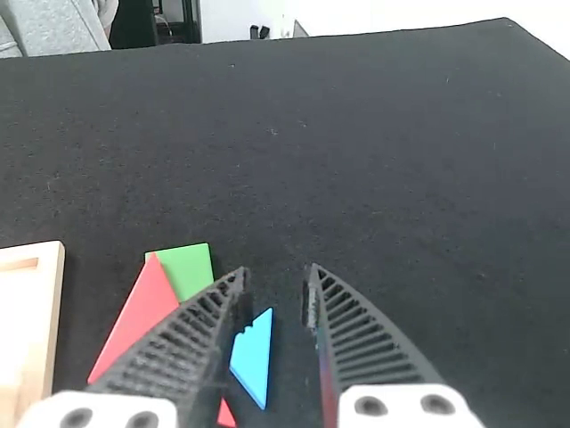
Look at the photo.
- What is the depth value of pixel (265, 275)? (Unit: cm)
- 22.0cm.
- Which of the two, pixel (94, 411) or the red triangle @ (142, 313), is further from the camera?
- The red triangle @ (142, 313).
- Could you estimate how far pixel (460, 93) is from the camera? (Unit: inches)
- 13.1in.
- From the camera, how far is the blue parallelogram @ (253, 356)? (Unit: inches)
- 7.3in.
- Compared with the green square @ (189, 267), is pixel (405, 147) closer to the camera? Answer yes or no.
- No.
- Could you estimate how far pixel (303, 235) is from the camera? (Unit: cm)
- 23.7cm.
